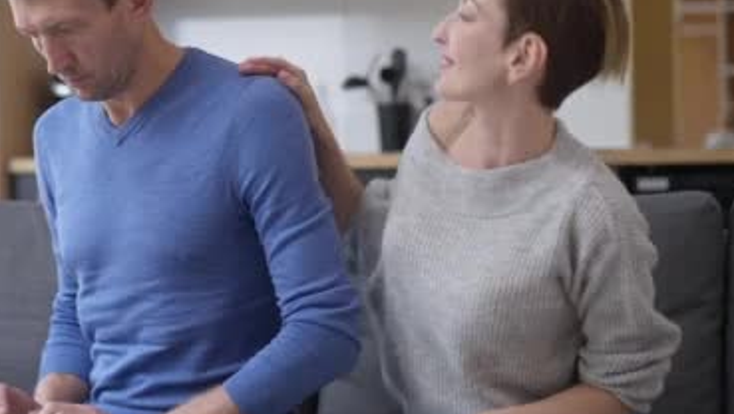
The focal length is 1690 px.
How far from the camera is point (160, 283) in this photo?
215 cm

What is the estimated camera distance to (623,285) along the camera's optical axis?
2045 millimetres

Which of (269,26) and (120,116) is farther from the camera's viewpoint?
(269,26)

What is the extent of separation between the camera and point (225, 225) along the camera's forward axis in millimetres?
2126

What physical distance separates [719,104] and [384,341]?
11692mm

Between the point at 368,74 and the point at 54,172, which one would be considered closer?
the point at 54,172

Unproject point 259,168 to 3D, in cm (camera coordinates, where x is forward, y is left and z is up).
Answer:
(210, 13, 5)

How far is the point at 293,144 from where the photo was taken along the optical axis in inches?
83.4

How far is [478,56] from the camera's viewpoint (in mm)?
2122

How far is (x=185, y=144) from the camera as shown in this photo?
2153 mm

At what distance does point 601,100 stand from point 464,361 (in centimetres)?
341

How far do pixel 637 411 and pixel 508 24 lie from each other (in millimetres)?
500

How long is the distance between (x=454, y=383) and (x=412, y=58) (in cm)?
347

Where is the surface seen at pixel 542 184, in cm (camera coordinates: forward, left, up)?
(212, -22, 3)

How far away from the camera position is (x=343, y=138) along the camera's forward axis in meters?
5.54

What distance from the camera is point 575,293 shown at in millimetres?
2068

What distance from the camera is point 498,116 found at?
2.16m

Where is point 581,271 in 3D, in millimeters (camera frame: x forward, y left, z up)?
(2057, -259, -78)

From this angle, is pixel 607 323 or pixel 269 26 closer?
pixel 607 323

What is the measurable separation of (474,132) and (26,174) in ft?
10.0

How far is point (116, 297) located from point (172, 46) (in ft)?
1.12
